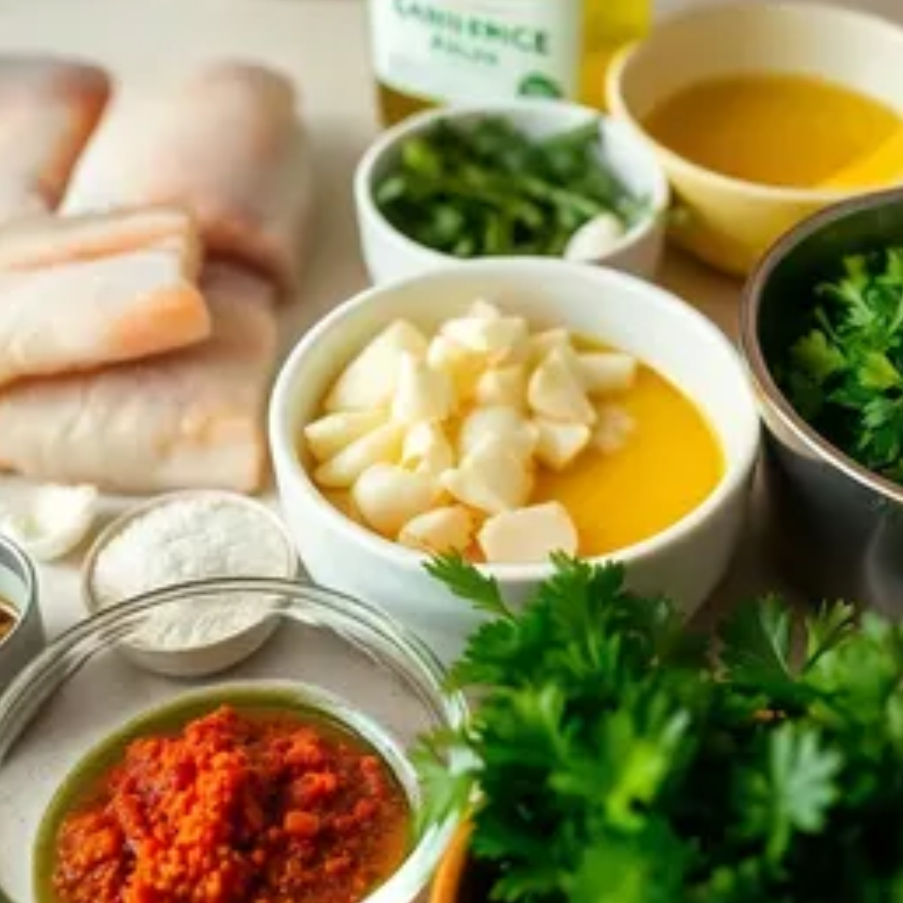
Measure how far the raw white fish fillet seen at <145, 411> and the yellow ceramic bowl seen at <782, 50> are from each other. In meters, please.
0.262m.

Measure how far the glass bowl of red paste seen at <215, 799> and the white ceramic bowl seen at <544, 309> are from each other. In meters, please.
0.202m.

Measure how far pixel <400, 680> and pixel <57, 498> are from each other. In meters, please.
0.131m.

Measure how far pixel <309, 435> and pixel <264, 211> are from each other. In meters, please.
0.120m.

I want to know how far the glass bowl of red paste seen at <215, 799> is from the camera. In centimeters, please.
65.7cm.

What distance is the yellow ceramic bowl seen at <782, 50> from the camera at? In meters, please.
0.908m.

